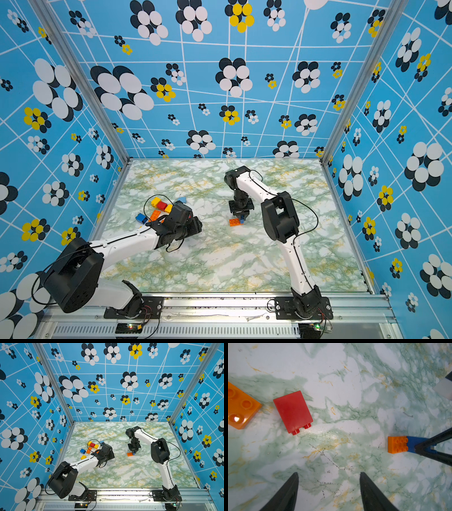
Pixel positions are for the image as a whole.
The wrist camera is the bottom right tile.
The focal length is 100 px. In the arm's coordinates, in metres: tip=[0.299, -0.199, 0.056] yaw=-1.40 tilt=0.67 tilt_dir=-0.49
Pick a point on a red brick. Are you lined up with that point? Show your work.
Red brick: at (292, 411)
Spot straight below the gripper: (313, 462)
Error right in the picture ~ -0.031 m
Error up in the picture ~ 0.064 m
Picture right, in the arm's axes = (cos(yaw), sin(yaw)) = (cos(-1.40), sin(-1.40)) = (0.170, -0.985)
Picture up, in the arm's axes = (-sin(yaw), cos(yaw)) = (0.985, 0.170)
Move = error right * picture right + error up * picture up = -0.031 * (0.170, -0.985) + 0.064 * (0.985, 0.170) = (0.058, 0.041) m
Goal = tip + move = (0.299, -0.199) + (0.058, 0.041) = (0.357, -0.158) m
Distance to move = sqrt(0.058**2 + 0.041**2) = 0.071 m
Lined up (within 0.02 m)? 0.071 >= 0.02, so no
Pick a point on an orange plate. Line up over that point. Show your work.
Orange plate: at (397, 446)
Spot straight below the gripper: (313, 462)
Error right in the picture ~ 0.171 m
Error up in the picture ~ 0.010 m
Picture right, in the arm's axes = (cos(yaw), sin(yaw)) = (cos(-1.40), sin(-1.40)) = (0.170, -0.985)
Picture up, in the arm's axes = (-sin(yaw), cos(yaw)) = (0.985, 0.170)
Move = error right * picture right + error up * picture up = 0.171 * (0.170, -0.985) + 0.010 * (0.985, 0.170) = (0.039, -0.167) m
Goal = tip + move = (0.299, -0.199) + (0.039, -0.167) = (0.338, -0.366) m
Distance to move = sqrt(0.039**2 + (-0.167)**2) = 0.171 m
Lined up already (within 0.02 m)? 0.171 >= 0.02, so no
